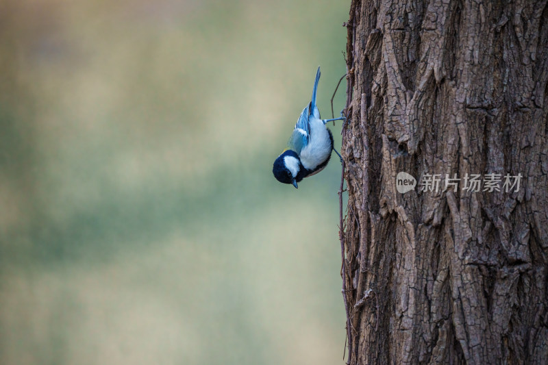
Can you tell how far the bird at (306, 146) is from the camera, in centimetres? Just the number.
61.1
